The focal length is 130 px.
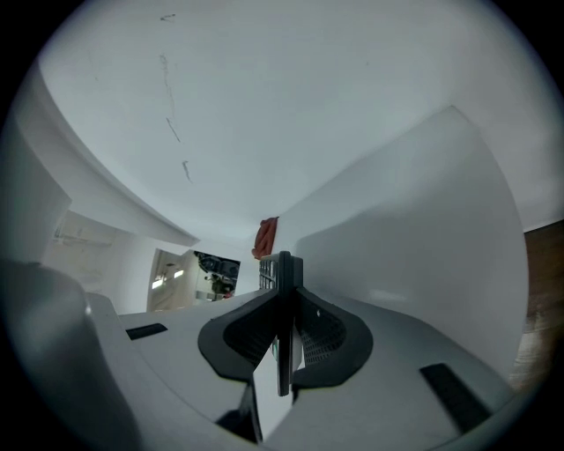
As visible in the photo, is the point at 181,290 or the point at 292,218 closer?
the point at 292,218

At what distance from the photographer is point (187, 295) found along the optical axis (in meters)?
3.871

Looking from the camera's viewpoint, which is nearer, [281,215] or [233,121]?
[233,121]

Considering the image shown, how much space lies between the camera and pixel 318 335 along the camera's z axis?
0.238ft

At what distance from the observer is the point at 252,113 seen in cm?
10.9

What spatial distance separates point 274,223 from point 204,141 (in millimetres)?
256

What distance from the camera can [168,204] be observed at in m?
0.431

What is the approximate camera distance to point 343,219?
15.2 centimetres

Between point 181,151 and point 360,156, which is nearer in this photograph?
point 360,156

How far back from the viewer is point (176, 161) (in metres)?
0.185

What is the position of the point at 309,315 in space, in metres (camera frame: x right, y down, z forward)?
(0.018, 0.066, 0.083)

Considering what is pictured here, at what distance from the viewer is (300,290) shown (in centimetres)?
9.7

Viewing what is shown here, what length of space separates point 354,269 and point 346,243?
0.030 metres

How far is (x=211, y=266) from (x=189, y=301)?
3.256 m

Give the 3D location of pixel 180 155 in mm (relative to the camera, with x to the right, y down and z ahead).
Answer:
(-169, -110, 170)

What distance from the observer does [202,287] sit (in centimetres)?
409.5

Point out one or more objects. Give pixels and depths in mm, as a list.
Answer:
- calculator (284,281): 99 mm

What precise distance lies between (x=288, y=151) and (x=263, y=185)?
0.321 ft
